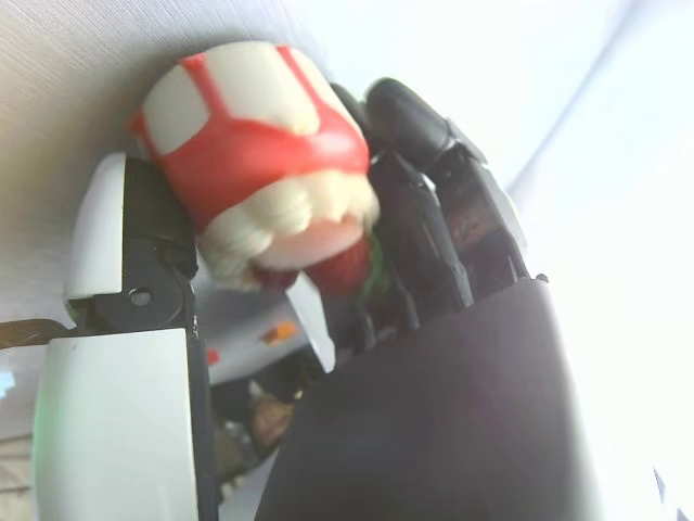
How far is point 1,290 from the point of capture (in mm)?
144

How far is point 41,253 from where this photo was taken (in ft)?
0.447

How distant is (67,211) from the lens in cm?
12.5

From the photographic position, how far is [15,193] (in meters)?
0.108

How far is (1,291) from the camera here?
144mm

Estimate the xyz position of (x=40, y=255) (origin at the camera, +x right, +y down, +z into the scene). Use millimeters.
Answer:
(-129, -8, 137)

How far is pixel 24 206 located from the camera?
0.373 ft

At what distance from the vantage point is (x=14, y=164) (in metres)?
0.099

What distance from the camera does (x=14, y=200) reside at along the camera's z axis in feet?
0.360

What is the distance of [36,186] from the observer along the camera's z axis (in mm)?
109
